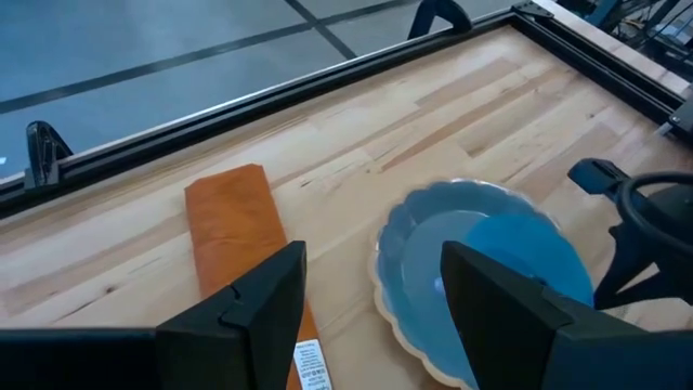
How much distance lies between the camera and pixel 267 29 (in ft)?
7.235

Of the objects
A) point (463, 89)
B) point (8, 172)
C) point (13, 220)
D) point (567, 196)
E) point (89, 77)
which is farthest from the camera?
point (89, 77)

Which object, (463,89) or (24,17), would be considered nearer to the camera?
(463,89)

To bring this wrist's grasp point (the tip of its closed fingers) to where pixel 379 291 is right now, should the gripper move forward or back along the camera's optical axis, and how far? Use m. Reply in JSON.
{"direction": "forward", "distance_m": 0.201}

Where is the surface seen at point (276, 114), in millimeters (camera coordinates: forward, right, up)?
(429, -89, 103)

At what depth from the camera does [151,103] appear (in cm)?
171.5

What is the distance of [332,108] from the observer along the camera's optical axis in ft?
1.476

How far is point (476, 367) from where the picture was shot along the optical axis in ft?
0.278

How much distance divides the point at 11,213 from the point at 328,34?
225.0 centimetres

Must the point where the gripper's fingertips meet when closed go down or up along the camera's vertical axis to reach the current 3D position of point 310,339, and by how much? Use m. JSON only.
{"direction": "down", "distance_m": 0.090}

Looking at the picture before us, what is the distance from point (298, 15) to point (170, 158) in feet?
7.615

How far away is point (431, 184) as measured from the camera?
1.229ft

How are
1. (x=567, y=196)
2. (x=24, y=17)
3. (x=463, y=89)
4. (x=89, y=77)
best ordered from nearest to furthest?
(x=567, y=196) < (x=463, y=89) < (x=89, y=77) < (x=24, y=17)

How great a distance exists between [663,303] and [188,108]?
1853mm

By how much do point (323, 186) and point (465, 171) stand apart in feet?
0.575

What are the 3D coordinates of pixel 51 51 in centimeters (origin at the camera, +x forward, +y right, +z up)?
(181.3, -155.5, 77.0)

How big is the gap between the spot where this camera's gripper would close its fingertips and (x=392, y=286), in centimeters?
22.2

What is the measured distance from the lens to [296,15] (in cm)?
234.9

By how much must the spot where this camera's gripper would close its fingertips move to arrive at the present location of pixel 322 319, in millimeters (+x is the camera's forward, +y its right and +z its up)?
(192, -33, -84)

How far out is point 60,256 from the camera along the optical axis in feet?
0.976

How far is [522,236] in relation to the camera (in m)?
0.360

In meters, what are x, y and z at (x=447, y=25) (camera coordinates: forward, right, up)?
(0.611, 0.173, 0.304)

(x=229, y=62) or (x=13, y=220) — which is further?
(x=229, y=62)

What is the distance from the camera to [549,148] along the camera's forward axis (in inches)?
18.56

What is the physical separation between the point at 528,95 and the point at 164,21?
2.291m

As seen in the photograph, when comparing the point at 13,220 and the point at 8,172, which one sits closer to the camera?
the point at 13,220

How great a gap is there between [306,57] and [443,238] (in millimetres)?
1984
